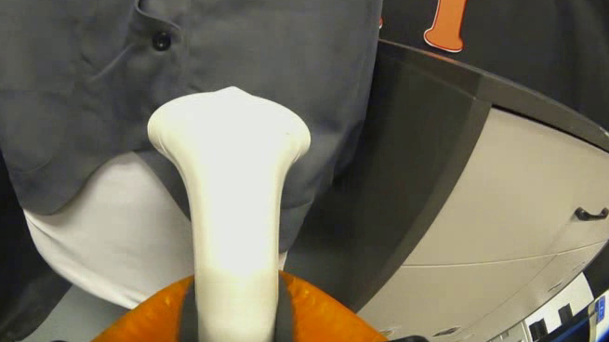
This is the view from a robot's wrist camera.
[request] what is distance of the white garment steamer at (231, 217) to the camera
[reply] 12.7cm.
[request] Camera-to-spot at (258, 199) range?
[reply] 13.5cm.
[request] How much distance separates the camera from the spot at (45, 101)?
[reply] 22.7cm.
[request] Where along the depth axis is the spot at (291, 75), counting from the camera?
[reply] 27.0cm.
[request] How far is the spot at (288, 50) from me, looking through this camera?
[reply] 25.9cm.
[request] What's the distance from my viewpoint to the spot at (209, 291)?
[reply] 11.0cm.
